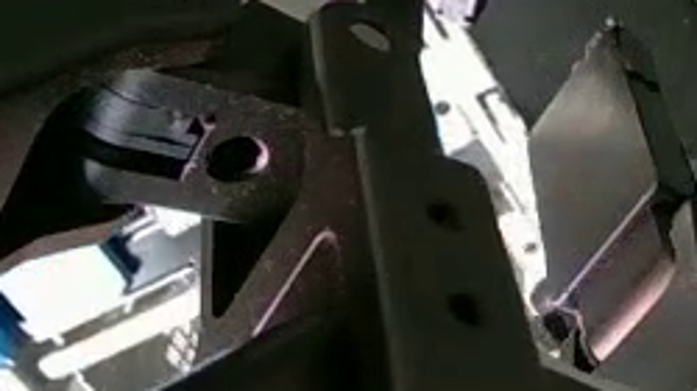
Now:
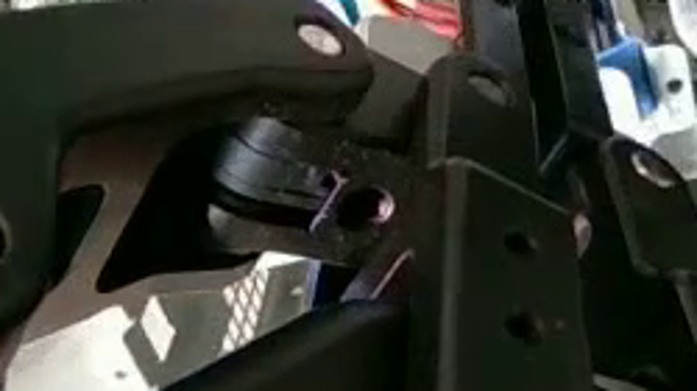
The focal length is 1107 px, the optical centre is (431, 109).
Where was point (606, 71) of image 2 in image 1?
hidden
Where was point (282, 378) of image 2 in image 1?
on the gripper
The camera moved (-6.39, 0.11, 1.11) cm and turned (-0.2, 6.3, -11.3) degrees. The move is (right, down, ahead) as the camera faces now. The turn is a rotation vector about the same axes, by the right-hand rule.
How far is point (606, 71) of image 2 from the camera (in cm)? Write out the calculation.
Same point in image 1: hidden, so can't triangulate
Estimated depth: about 19.0 cm
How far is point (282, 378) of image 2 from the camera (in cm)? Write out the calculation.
Same point in image 1: it moves with the camera, so can't triangulate
Estimated depth: about 7.8 cm
